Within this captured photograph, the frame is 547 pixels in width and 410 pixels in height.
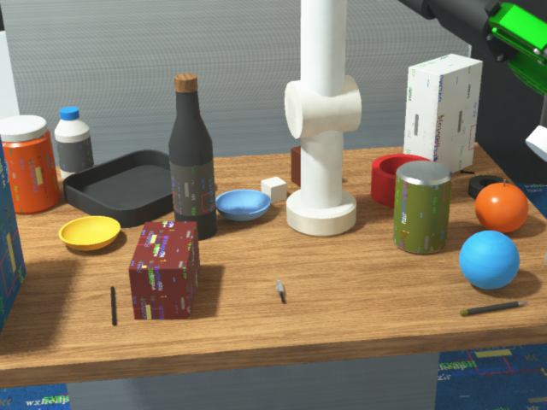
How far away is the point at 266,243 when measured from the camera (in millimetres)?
1098

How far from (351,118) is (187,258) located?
303 millimetres

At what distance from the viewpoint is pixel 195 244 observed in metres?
0.99

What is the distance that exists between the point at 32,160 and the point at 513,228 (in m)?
0.70

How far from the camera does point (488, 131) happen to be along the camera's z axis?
3348 millimetres

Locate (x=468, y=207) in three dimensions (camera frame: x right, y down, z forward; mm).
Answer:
(295, 5, 1185)

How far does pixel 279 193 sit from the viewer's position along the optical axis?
1.21 m

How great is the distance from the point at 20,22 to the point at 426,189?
0.78 meters

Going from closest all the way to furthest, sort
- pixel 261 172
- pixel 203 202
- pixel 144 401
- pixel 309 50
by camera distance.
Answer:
pixel 309 50 → pixel 203 202 → pixel 261 172 → pixel 144 401

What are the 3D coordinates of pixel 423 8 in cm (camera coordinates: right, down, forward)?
(11.6, -15.2, 60.9)

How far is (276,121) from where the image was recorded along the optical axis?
1.48 meters

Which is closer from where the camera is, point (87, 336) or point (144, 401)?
point (87, 336)

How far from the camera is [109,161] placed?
1.29 metres

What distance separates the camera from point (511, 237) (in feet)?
3.62

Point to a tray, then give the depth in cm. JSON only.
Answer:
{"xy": [124, 188], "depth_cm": 126.2}

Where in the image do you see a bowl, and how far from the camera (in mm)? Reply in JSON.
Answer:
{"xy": [90, 232], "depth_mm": 1128}

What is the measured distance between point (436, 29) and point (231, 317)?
2.488 ft

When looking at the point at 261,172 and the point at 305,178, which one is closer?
the point at 305,178

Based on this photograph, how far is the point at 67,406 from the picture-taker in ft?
7.14
